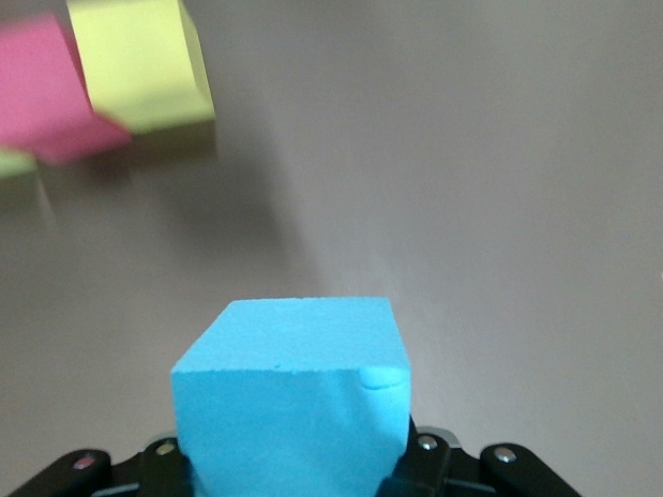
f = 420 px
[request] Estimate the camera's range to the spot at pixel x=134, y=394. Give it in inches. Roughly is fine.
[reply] 12 inches
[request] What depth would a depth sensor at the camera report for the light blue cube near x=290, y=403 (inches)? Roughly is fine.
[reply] 4 inches
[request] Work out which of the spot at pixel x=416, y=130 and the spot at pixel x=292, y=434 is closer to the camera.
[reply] The spot at pixel x=292, y=434
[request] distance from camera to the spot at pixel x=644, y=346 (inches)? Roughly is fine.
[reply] 13 inches
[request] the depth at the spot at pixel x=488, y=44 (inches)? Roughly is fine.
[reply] 13 inches
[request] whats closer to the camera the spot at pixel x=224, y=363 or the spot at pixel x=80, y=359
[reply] The spot at pixel x=224, y=363
